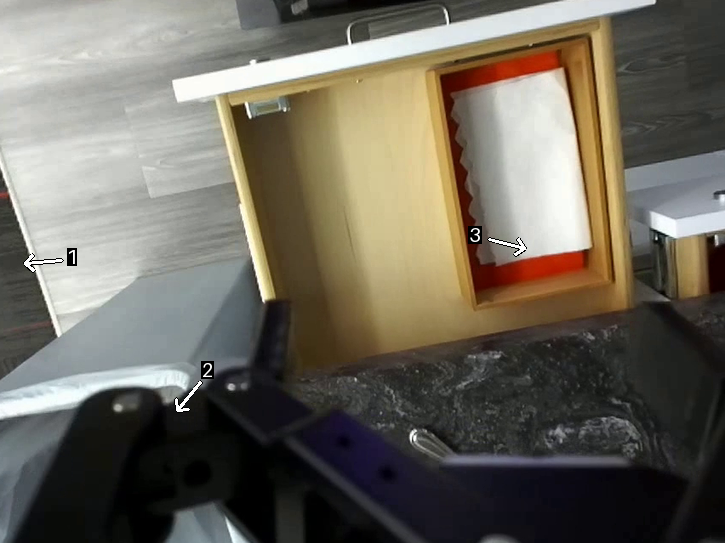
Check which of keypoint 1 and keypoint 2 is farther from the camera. keypoint 1
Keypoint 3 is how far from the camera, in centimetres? 70.5
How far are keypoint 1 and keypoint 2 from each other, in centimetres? 153.7
